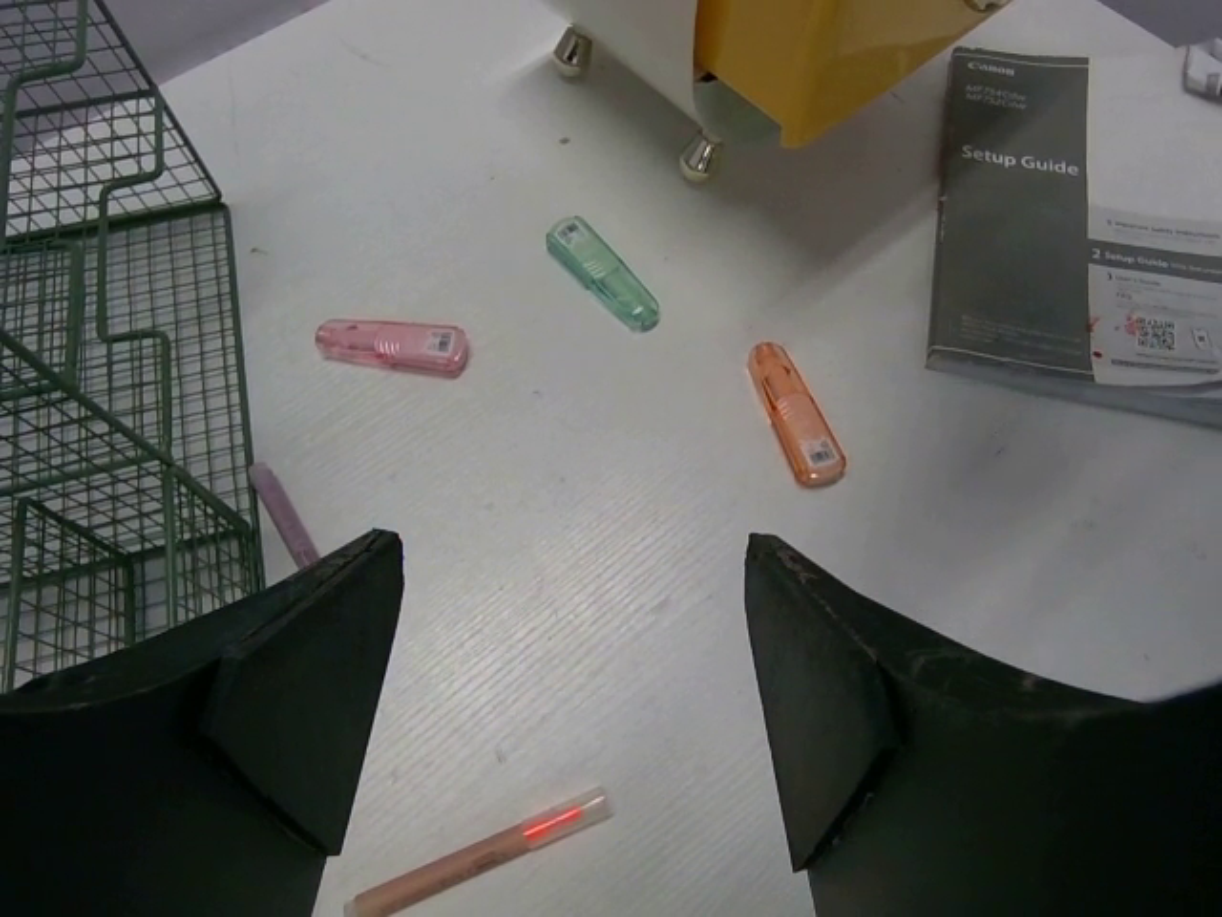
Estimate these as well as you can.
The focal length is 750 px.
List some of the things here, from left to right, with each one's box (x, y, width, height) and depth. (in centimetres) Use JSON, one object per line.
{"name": "green wire basket", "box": [0, 0, 263, 692], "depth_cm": 38.7}
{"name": "purple pen", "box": [248, 462, 71, 105], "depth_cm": 38.4}
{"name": "pink utility knife", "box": [315, 319, 155, 59], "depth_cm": 41.1}
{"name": "setup guide booklet", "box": [928, 50, 294, 376], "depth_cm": 44.2}

